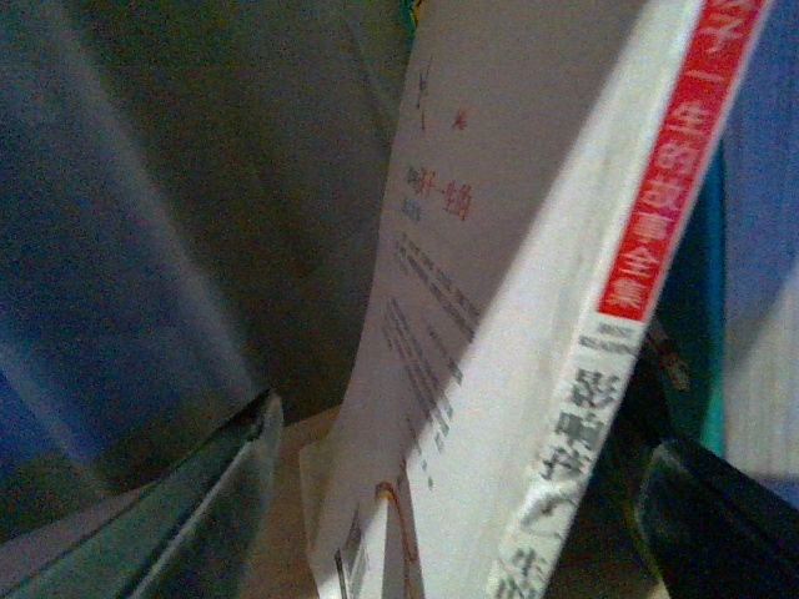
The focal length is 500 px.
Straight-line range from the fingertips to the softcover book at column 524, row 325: 3.6 centimeters.
